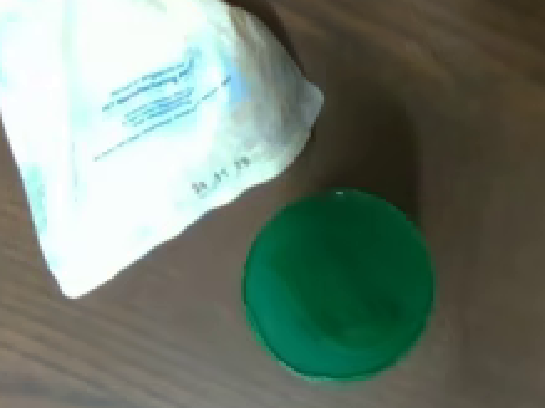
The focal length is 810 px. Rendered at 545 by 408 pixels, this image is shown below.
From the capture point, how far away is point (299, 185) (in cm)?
36.5

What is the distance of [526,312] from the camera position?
0.347 meters

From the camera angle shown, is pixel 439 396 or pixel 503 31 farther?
pixel 503 31

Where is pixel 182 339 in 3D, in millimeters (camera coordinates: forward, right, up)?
(356, -36, -58)

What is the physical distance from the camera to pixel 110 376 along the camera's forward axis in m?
0.356

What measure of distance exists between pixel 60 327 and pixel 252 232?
0.292ft

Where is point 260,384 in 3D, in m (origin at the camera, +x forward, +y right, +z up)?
(0.350, -0.004, -0.077)

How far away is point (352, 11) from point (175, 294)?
0.502ft

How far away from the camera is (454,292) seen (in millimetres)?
351

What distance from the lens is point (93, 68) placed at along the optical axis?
350 millimetres

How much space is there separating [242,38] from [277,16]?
58 mm

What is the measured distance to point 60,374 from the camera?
357mm

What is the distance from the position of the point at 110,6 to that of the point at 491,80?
6.73 inches

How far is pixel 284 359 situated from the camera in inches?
10.60

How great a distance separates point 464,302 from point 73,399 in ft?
0.557

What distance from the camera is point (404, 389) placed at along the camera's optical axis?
1.132 ft

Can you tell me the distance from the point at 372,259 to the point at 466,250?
0.317ft

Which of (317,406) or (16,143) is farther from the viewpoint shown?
(16,143)

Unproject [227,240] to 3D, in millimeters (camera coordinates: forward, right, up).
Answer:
(363, -18, -16)

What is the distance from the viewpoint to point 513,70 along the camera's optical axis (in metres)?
0.369
